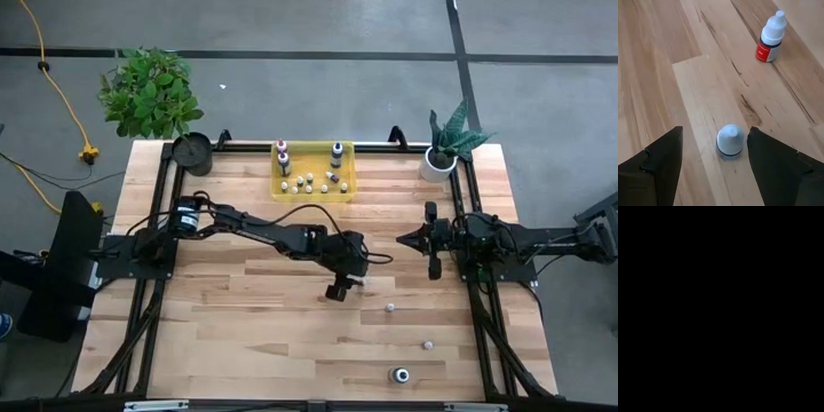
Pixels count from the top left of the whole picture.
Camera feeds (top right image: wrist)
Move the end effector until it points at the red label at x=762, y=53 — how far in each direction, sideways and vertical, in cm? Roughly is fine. right by 4 centimeters and up by 4 centimeters
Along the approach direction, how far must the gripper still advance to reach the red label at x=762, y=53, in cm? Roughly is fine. 7 centimeters
